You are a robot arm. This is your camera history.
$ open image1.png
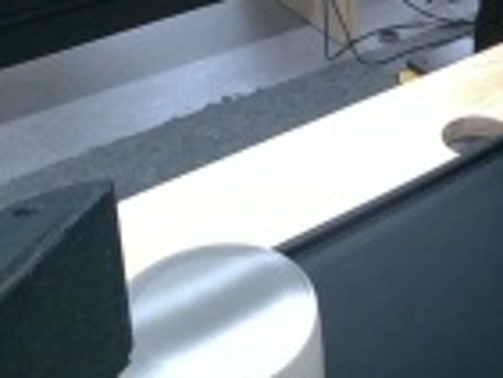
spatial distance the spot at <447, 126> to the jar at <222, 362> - 35 cm
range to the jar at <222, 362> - 20 cm
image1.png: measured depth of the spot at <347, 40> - 196 cm
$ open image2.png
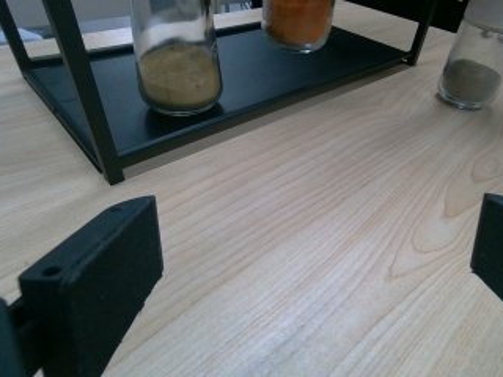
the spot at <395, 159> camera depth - 27 cm
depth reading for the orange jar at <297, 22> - 28 cm
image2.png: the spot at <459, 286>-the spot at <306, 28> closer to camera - The spot at <459, 286>
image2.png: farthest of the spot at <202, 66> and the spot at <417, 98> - The spot at <417, 98>
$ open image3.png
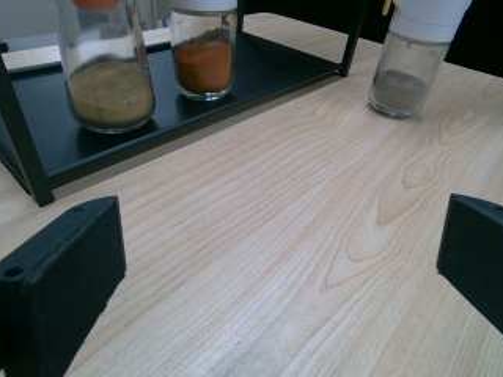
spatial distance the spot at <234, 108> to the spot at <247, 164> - 8 cm
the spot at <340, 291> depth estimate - 19 cm
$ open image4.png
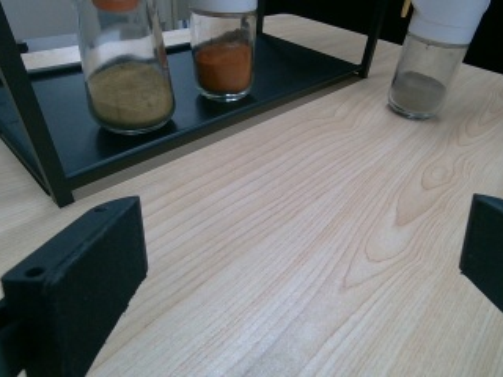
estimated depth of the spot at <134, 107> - 26 cm
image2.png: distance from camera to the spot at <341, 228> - 21 cm
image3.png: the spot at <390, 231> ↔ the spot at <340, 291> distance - 7 cm
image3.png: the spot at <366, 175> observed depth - 28 cm
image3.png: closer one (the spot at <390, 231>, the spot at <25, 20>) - The spot at <390, 231>
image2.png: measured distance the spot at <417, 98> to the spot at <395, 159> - 13 cm
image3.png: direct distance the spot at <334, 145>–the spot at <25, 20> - 157 cm
